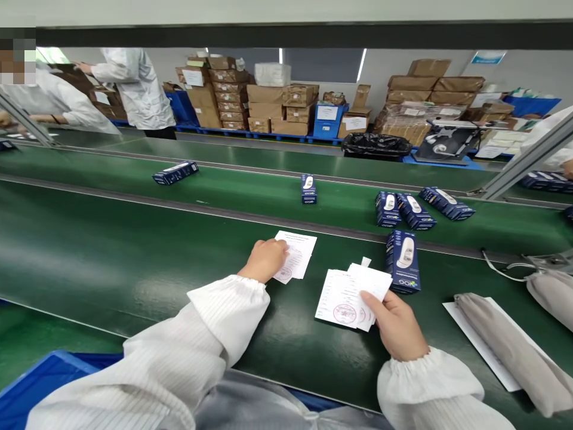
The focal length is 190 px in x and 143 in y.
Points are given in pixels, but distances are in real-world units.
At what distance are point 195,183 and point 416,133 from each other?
340.7 cm

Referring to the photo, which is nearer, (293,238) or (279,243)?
(279,243)

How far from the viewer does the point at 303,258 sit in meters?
0.423

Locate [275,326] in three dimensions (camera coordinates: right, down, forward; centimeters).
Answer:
(-1.7, 25.5, 32.2)

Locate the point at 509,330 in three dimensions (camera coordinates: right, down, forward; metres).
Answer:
(0.342, 0.237, 0.261)

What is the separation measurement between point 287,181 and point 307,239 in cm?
34.9

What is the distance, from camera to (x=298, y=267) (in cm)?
40.4

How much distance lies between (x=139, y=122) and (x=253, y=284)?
2.115 metres

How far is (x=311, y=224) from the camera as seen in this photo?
19.59 inches

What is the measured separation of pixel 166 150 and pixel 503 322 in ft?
8.007

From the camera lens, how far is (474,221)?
55.9 centimetres

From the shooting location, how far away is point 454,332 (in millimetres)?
299

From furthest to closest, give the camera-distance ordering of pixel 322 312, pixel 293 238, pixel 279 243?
pixel 293 238 > pixel 279 243 > pixel 322 312

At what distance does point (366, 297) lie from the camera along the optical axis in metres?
0.291

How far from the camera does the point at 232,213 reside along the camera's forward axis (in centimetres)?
55.9

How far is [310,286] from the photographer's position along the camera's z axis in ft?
1.224

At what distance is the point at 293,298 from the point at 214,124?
168.86 inches

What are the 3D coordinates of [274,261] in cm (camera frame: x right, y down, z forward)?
(-1.9, 11.1, 33.7)

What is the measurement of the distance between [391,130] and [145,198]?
3.508 meters

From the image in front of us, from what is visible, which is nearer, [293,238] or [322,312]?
[322,312]

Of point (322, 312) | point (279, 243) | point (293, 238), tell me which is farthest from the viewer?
point (293, 238)

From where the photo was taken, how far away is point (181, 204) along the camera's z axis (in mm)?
589
